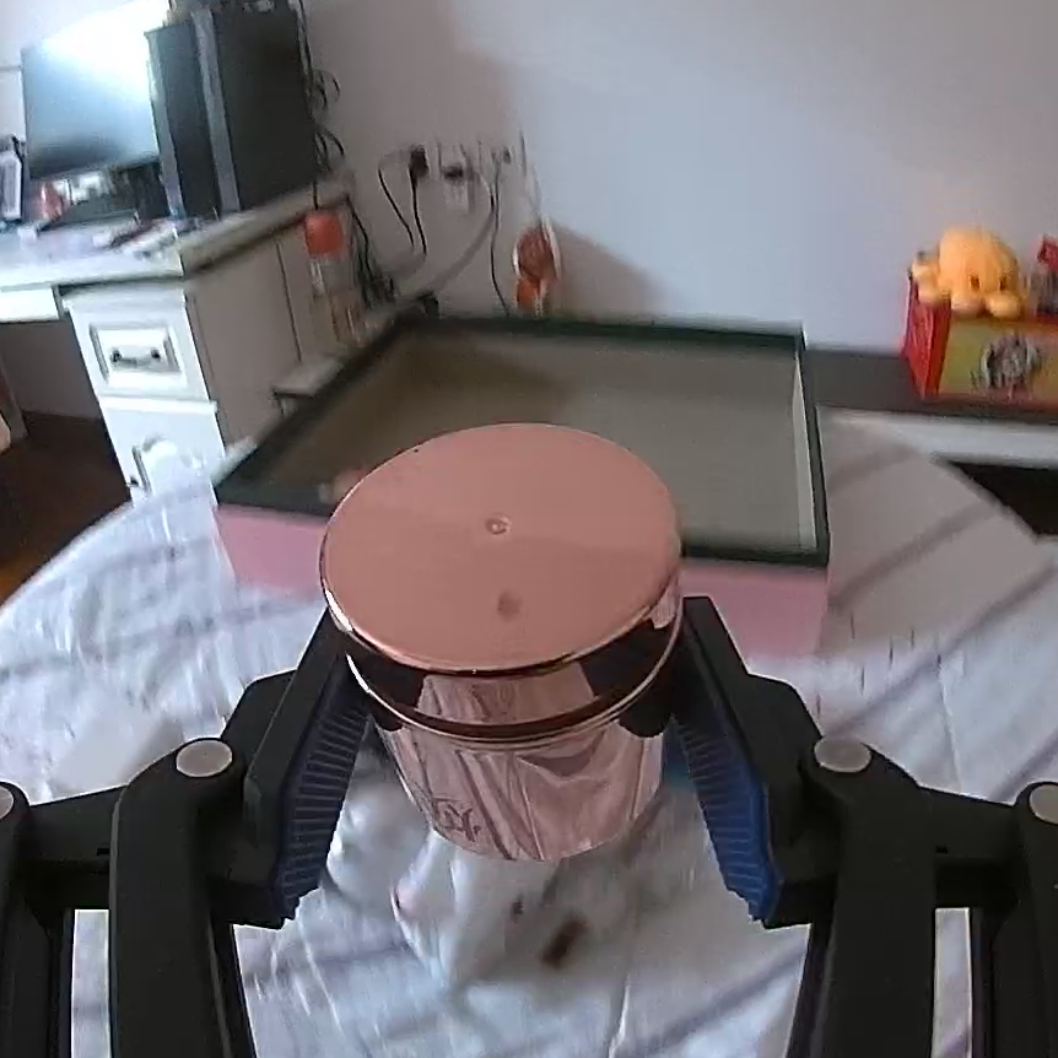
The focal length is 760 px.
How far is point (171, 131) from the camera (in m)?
1.145
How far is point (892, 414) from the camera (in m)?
1.089
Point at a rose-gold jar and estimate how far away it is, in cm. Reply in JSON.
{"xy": [501, 589], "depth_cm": 8.7}
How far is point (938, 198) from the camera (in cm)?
115.7
